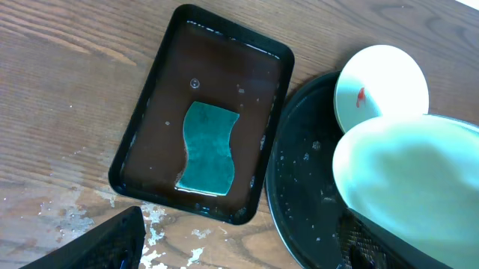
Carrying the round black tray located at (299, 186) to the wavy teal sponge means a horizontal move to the left in the frame.
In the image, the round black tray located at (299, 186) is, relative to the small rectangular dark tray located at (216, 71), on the right.
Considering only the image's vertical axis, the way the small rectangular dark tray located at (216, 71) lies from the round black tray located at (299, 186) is up.
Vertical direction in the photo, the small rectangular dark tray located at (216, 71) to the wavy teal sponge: down.
